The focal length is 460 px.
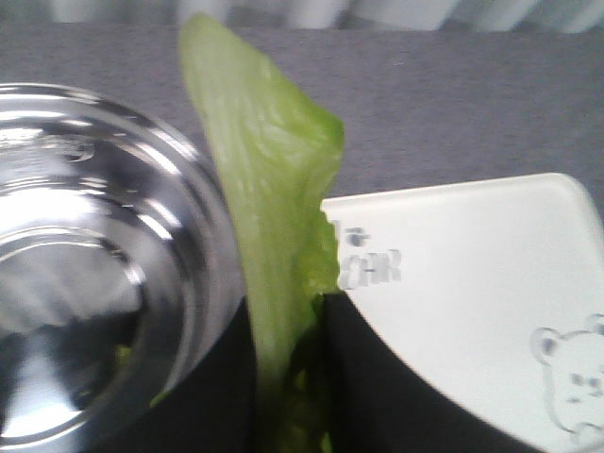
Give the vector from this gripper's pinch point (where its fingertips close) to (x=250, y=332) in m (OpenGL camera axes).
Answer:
(-0.008, 0.005, 0.025)

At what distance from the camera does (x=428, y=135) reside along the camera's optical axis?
508mm

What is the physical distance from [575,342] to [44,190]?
1.535ft

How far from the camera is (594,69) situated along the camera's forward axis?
62.6 centimetres

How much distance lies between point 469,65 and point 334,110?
201 mm

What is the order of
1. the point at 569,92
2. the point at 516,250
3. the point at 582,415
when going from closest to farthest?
the point at 582,415 → the point at 516,250 → the point at 569,92

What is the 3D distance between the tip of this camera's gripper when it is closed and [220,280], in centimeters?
15.2

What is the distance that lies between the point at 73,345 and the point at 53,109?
142 mm

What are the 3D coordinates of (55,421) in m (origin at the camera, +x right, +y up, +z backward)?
(-0.136, -0.124, -0.271)

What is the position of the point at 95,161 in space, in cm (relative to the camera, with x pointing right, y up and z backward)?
(-12.8, 3.0, -30.9)

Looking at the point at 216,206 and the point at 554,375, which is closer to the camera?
the point at 216,206

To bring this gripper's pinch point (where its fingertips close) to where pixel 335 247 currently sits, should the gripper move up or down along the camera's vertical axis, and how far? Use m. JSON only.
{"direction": "up", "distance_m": 0.020}

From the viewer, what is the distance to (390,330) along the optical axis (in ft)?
1.313

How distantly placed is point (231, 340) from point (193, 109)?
358 millimetres

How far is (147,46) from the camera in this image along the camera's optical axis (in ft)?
1.550

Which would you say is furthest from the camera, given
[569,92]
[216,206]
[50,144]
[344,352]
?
[569,92]

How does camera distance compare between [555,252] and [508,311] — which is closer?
[508,311]

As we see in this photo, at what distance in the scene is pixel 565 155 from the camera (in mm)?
544

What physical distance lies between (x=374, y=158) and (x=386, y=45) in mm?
163

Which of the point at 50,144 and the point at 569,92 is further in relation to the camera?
the point at 569,92

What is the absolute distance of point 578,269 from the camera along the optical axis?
0.472 metres

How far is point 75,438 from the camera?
0.266 metres

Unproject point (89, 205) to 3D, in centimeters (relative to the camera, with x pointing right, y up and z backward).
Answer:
(-14.1, 0.1, -32.9)

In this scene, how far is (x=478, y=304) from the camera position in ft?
1.410

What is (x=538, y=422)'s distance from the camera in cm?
39.7

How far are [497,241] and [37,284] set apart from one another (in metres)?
0.401

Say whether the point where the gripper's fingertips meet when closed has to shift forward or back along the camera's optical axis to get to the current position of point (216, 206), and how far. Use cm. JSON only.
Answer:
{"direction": "forward", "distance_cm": 15.3}
